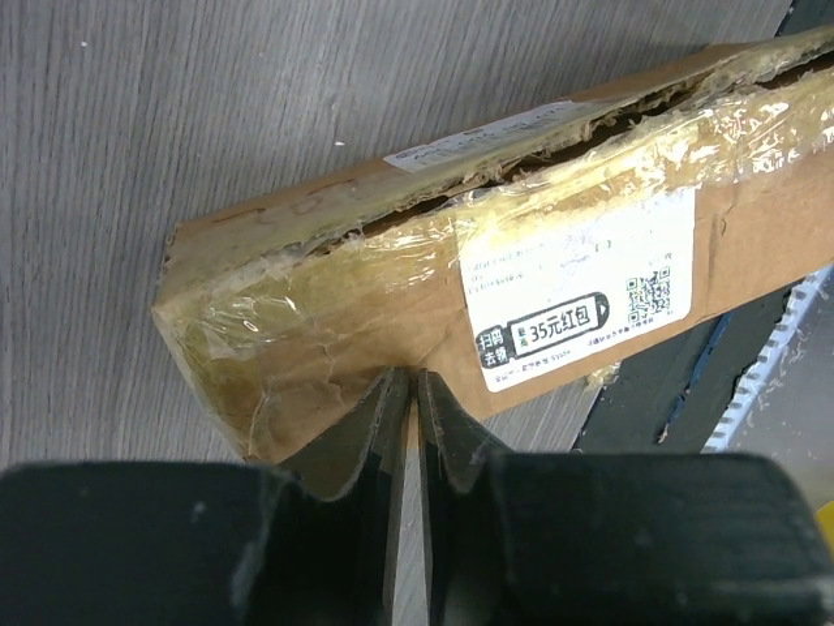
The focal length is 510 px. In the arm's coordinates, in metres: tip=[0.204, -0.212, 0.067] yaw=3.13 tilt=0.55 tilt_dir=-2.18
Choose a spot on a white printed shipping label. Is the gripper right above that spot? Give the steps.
White printed shipping label: at (554, 299)
Where the gripper would land: (355, 297)
Error right in the image ≈ 0.044 m
Error up in the image ≈ 0.022 m
Image right, in the arm's axes = (cos(yaw), sin(yaw)) = (cos(3.13), sin(3.13)) = (-1.000, 0.012)
Image up, in the arm's axes = (-sin(yaw), cos(yaw)) = (-0.012, -1.000)
Move = error right × image right + error up × image up = 0.044 × (-1.000, 0.012) + 0.022 × (-0.012, -1.000) = (-0.044, -0.021) m
New position = tip + move = (0.204, -0.212) + (-0.044, -0.021) = (0.160, -0.233) m
Length of the move = √((-0.044)² + (-0.021)²) = 0.049 m
Lined up (within 0.02 m)? 0.049 ≥ 0.02, so no
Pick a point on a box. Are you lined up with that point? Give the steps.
Box: at (508, 254)
Where the gripper would land: (355, 297)
Error right in the image ≈ 0.028 m
Error up in the image ≈ 0.036 m
Image right, in the arm's axes = (cos(yaw), sin(yaw)) = (cos(3.13), sin(3.13)) = (-1.000, 0.012)
Image up, in the arm's axes = (-sin(yaw), cos(yaw)) = (-0.012, -1.000)
Move = error right × image right + error up × image up = 0.028 × (-1.000, 0.012) + 0.036 × (-0.012, -1.000) = (-0.028, -0.036) m
New position = tip + move = (0.204, -0.212) + (-0.028, -0.036) = (0.176, -0.248) m
Length of the move = √((-0.028)² + (-0.036)²) = 0.046 m
Lined up (within 0.02 m)? 0.046 ≥ 0.02, so no
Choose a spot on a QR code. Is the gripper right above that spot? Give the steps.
QR code: at (649, 292)
Where the gripper would land: (355, 297)
Error right in the image ≈ 0.077 m
Error up in the image ≈ 0.020 m
Image right, in the arm's axes = (cos(yaw), sin(yaw)) = (cos(3.13), sin(3.13)) = (-1.000, 0.012)
Image up, in the arm's axes = (-sin(yaw), cos(yaw)) = (-0.012, -1.000)
Move = error right × image right + error up × image up = 0.077 × (-1.000, 0.012) + 0.020 × (-0.012, -1.000) = (-0.077, -0.019) m
New position = tip + move = (0.204, -0.212) + (-0.077, -0.019) = (0.127, -0.231) m
Length of the move = √((-0.077)² + (-0.019)²) = 0.079 m
Lined up (within 0.02 m)? 0.079 ≥ 0.02, so no
